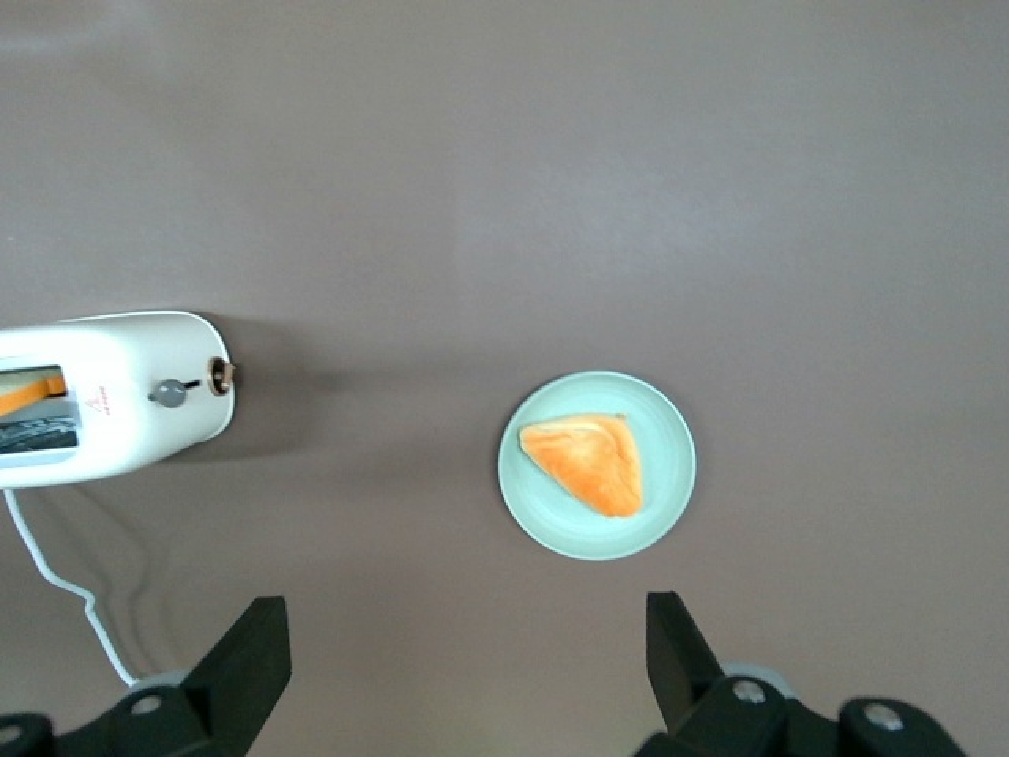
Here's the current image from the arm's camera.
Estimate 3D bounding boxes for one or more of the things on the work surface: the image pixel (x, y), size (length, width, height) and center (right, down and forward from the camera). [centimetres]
light green plate: [539, 507], [19.7, 19.6, 1.9], [9.5, 9.0, 63.0] cm

